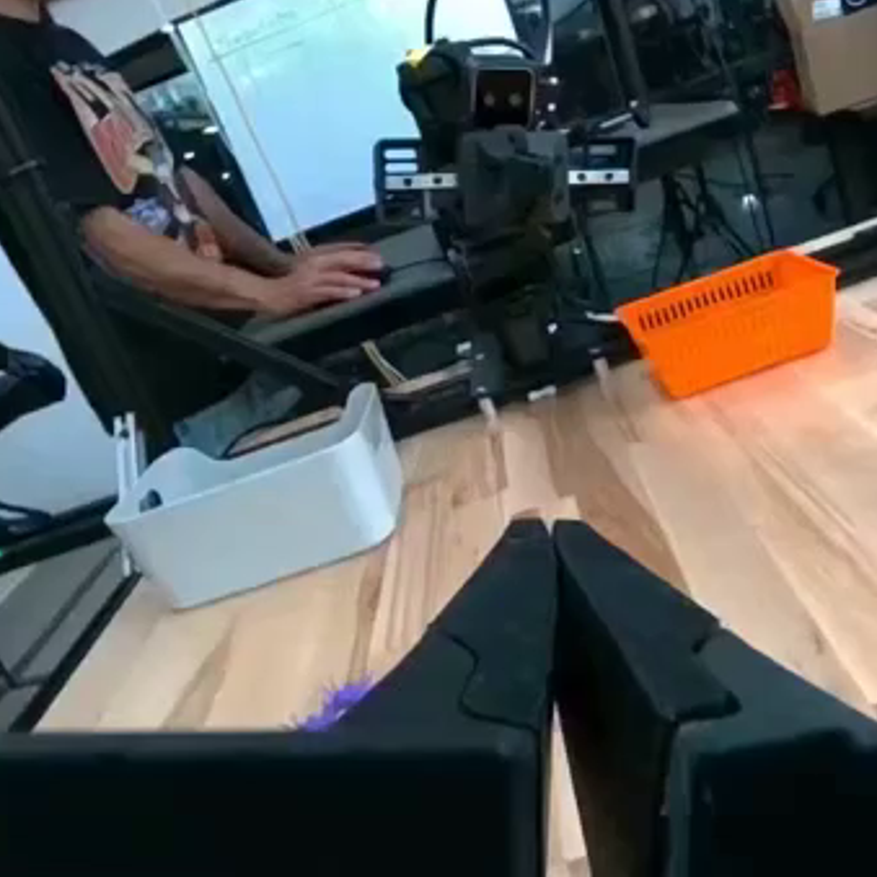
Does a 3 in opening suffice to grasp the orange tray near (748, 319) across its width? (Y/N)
N
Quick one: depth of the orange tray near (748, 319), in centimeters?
61.3 cm
